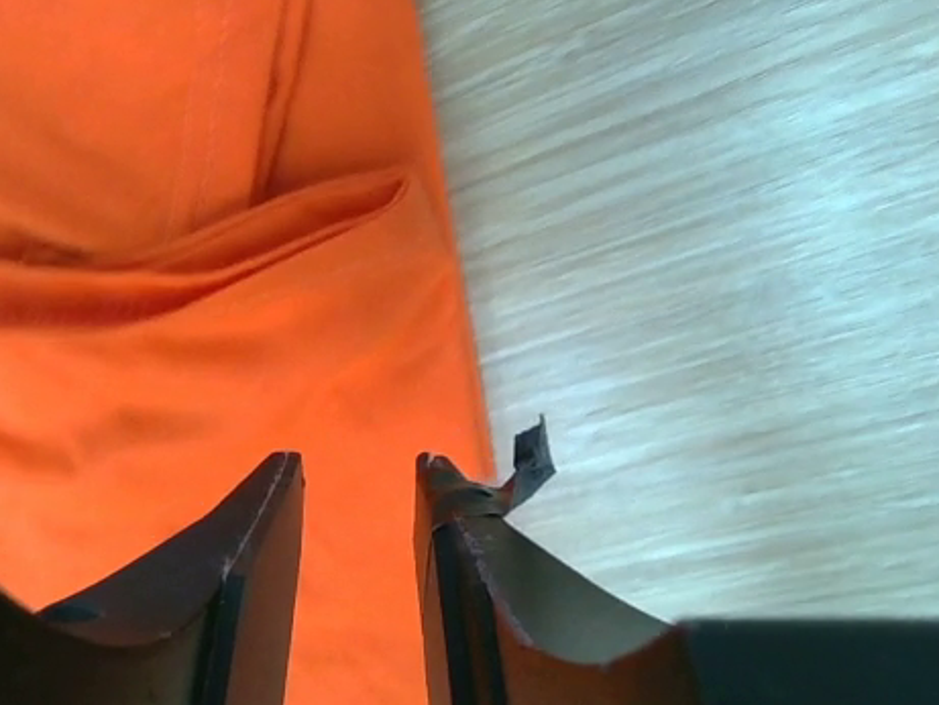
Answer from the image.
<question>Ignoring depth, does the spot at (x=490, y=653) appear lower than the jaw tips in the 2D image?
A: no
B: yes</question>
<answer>B: yes</answer>
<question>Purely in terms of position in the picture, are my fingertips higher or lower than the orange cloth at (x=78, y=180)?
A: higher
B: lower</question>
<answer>B: lower</answer>
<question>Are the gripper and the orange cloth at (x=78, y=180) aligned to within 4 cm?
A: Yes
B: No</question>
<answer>B: No</answer>
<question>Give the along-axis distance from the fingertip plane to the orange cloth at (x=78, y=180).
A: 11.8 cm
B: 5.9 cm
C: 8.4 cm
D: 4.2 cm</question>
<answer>C: 8.4 cm</answer>
